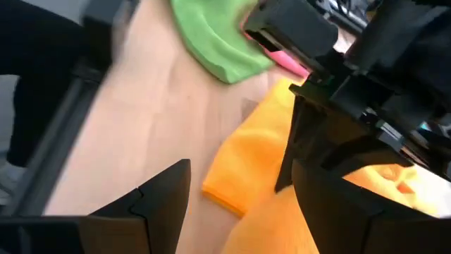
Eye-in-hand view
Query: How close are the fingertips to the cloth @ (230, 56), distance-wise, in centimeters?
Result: The cloth @ (230, 56) is 23cm away.
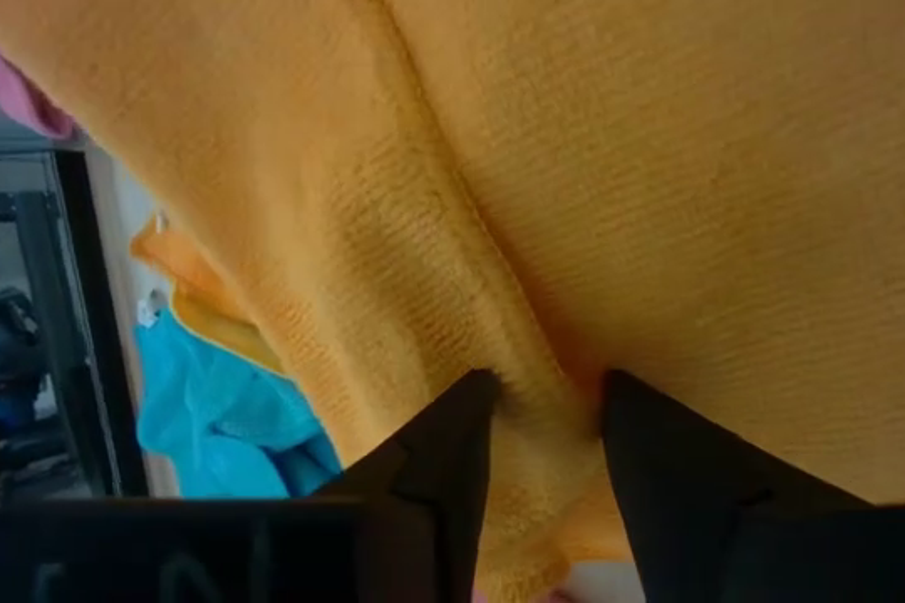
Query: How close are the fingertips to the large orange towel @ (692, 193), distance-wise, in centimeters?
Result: The large orange towel @ (692, 193) is 5cm away.
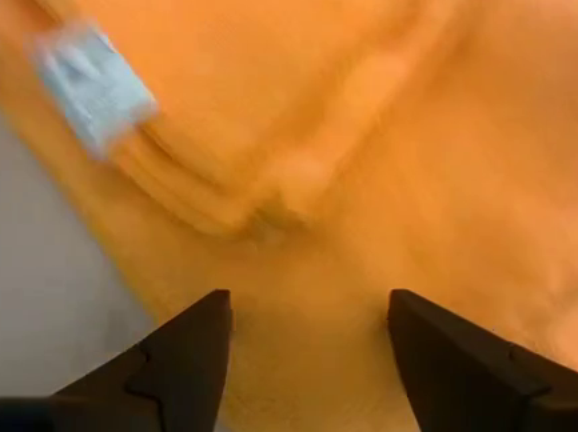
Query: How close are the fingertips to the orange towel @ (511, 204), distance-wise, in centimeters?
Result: The orange towel @ (511, 204) is 6cm away.
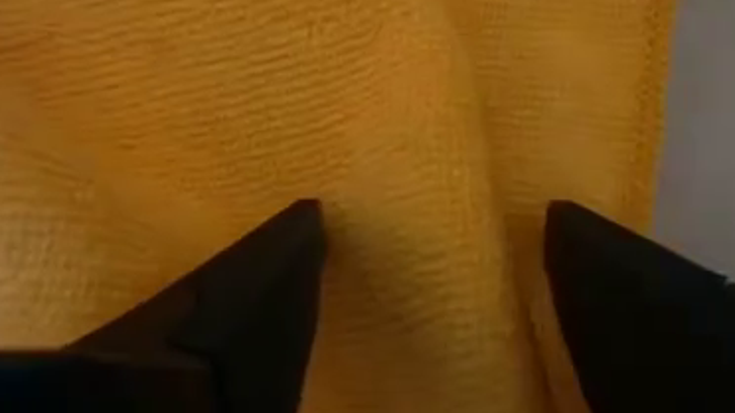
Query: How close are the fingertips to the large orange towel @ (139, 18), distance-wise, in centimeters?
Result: The large orange towel @ (139, 18) is 7cm away.
